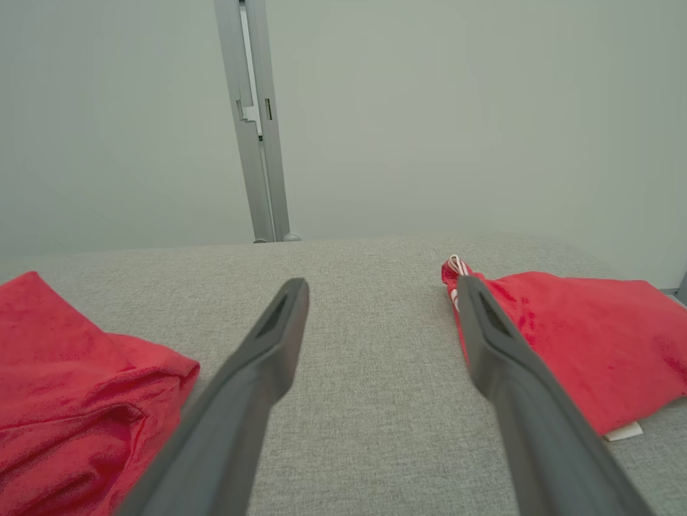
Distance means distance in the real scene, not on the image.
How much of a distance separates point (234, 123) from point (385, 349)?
50.4 cm

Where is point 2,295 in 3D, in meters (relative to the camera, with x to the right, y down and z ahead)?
(-0.174, 0.019, 0.194)

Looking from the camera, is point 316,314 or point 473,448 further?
point 316,314

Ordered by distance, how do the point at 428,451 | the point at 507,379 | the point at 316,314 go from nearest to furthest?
the point at 507,379 → the point at 428,451 → the point at 316,314

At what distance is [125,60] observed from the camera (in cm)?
57.4

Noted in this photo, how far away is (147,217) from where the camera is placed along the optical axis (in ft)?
2.315

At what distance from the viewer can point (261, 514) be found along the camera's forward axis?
185mm

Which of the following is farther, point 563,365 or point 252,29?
point 252,29

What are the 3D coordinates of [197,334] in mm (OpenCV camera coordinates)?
(-113, 59, 295)

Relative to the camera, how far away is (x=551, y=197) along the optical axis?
713 mm

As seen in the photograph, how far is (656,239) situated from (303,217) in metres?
0.780

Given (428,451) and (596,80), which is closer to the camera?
(428,451)

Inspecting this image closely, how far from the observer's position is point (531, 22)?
0.558 m

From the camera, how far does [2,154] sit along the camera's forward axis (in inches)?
25.06

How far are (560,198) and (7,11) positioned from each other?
96.7 centimetres

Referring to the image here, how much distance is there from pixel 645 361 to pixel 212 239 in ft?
2.255

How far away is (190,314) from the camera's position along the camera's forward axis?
318 millimetres

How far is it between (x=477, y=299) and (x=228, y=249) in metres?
0.374

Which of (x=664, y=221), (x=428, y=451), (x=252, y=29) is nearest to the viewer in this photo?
(x=428, y=451)

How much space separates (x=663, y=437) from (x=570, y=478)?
0.239 meters

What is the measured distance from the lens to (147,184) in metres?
0.674

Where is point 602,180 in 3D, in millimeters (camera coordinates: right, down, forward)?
(516, -154, 700)

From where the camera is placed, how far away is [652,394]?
213 millimetres
